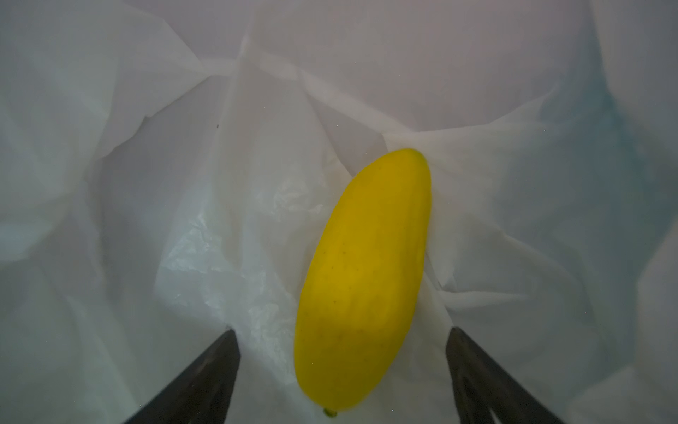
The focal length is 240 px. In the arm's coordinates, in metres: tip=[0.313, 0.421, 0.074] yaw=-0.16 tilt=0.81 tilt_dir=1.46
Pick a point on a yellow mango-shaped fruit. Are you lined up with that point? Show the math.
Yellow mango-shaped fruit: at (363, 279)
Where the gripper would land if lowered straight down: (340, 334)
Error right in the image ≈ 0.011 m
Error up in the image ≈ 0.023 m
Image right, in the arm's axes = (cos(yaw), sin(yaw)) = (cos(-0.16), sin(-0.16)) = (0.987, -0.159)
Image up, in the arm's axes = (-sin(yaw), cos(yaw)) = (0.159, 0.987)
Move = error right × image right + error up × image up = 0.011 × (0.987, -0.159) + 0.023 × (0.159, 0.987) = (0.015, 0.021) m
Goal = tip + move = (0.313, 0.421) + (0.015, 0.021) = (0.328, 0.442) m
Length of the move = √(0.015² + 0.021²) = 0.026 m
Lined up (within 0.02 m)? 0.026 ≥ 0.02, so no
